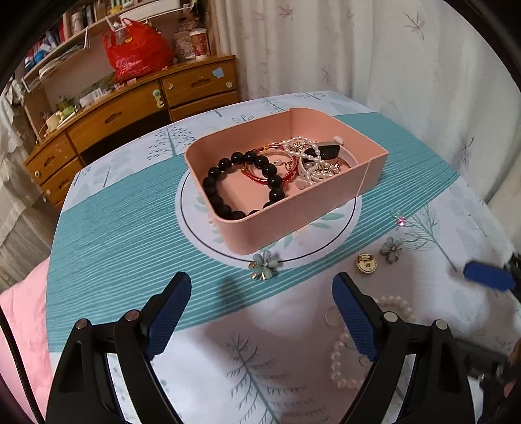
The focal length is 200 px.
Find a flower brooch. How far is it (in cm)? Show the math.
Location: (263, 265)
Edges: (253, 260), (273, 271)
Apparent size = √((273 - 253)² + (271 - 260)²) = 23 px
True size ≈ 1.8 cm
Depth = focal length × true size / apparent size = 200 × 1.8 / 23 = 15.7 cm
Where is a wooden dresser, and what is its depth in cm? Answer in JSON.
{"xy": [192, 87], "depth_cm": 69.8}
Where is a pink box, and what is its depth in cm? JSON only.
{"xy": [248, 234], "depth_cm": 14.0}
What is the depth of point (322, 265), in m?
0.15
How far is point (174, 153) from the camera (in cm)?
26.7
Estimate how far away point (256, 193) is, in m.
0.20
